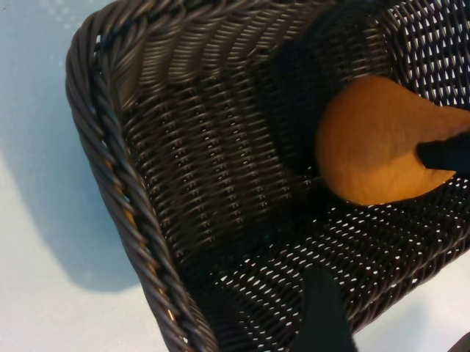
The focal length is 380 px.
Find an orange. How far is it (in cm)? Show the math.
Position in the image: (374, 147)
Edges: (364, 204), (410, 91)
Apparent size = sqrt((410 - 364)^2 + (204 - 91)^2) = 122 px
Physical size ≈ 5.6 cm
Depth = focal length * physical size / apparent size = 380 * 5.6 / 122 = 17.4 cm
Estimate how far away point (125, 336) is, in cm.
18.9
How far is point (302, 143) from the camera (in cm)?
20.4
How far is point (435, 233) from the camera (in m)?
0.187
